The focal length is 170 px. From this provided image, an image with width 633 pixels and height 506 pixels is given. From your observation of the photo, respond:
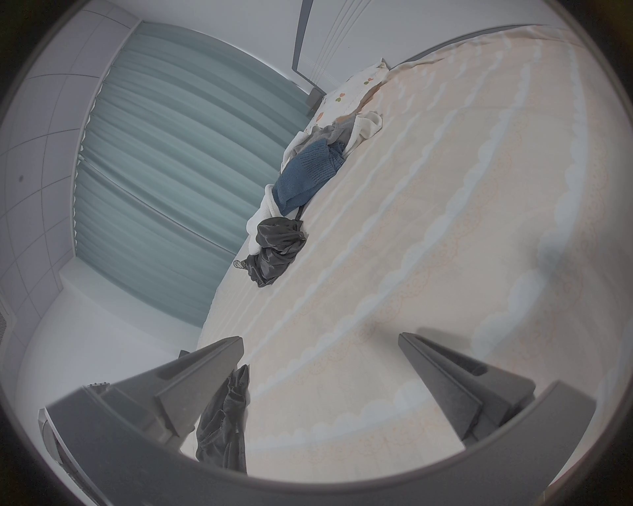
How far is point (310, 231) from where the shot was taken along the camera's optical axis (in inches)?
12.71

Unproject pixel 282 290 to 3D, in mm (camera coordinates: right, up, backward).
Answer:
(-59, -65, -294)

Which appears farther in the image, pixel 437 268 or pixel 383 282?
pixel 383 282

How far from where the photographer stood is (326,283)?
0.202 metres

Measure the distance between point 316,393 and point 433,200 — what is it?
20.1 centimetres

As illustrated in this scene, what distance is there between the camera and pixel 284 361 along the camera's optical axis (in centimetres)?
19.1

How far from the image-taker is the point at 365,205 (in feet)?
0.696

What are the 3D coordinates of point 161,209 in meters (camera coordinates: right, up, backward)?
(-1.589, 0.450, -1.356)

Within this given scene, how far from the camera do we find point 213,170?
1.318 metres

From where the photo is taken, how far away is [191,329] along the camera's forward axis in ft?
7.098

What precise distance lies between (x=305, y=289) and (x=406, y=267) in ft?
0.473

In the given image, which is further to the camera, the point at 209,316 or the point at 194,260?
the point at 194,260

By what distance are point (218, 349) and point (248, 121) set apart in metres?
1.684

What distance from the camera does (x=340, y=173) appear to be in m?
0.342

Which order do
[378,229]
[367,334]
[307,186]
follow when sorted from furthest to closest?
[307,186] > [378,229] > [367,334]

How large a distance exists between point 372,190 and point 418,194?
79 mm

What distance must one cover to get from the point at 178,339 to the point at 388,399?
2.999m

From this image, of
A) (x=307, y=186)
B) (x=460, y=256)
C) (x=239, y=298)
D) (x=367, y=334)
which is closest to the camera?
(x=460, y=256)

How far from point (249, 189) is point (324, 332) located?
1.615 meters

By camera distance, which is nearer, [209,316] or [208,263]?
[209,316]

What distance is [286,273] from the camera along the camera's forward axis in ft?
1.038

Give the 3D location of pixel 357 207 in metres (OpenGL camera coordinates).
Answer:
(0.057, 0.063, -0.226)

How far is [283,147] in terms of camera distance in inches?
52.97
